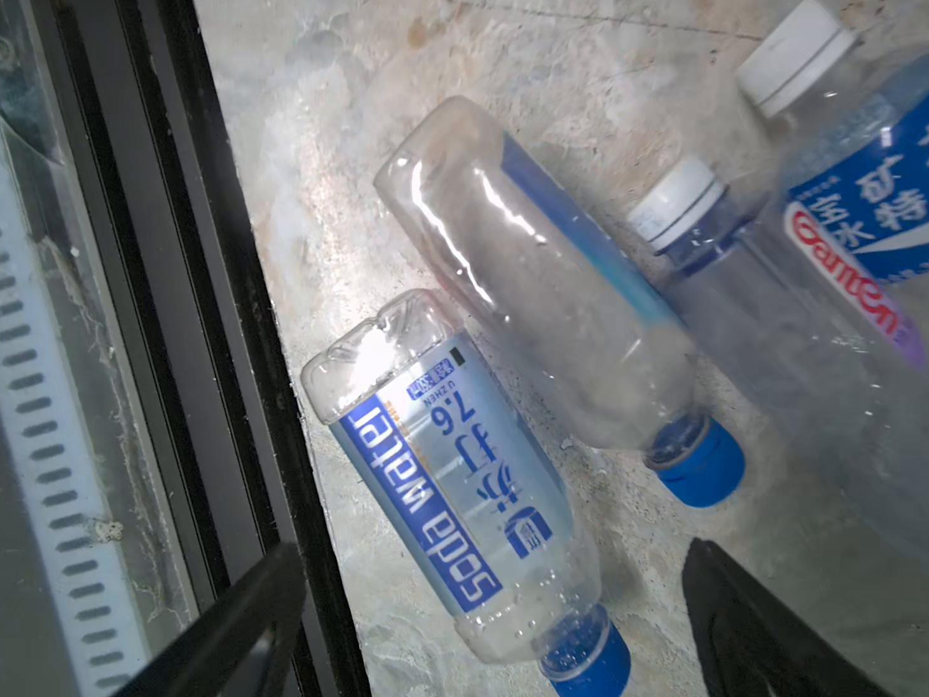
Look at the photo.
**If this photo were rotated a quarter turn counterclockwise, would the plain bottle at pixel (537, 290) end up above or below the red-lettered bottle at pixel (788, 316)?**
below

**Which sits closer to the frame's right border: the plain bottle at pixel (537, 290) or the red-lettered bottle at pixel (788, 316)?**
the red-lettered bottle

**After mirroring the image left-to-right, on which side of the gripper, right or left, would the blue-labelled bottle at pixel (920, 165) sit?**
left

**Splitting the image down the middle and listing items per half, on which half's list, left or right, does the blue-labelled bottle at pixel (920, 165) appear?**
right

